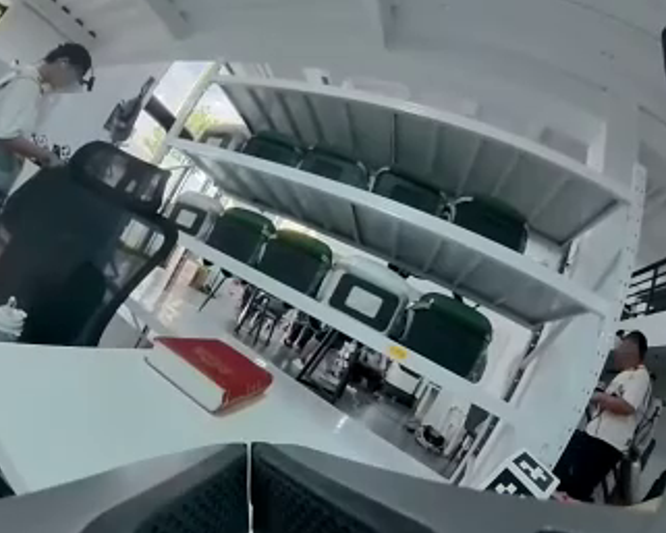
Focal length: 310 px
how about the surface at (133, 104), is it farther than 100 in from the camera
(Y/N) N
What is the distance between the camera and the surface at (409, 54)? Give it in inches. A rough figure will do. 81 in
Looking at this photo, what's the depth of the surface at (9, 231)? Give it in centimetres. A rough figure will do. 70 cm
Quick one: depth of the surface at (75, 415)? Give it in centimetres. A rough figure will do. 26 cm
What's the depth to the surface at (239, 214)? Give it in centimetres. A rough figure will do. 147 cm
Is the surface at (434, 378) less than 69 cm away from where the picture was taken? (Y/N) N
